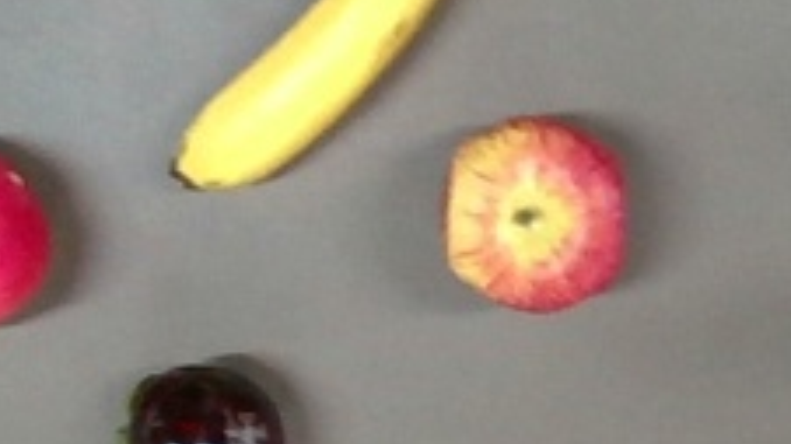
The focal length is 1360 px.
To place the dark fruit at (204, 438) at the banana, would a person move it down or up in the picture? up
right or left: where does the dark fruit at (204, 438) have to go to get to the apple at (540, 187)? right
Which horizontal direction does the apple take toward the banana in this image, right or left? left
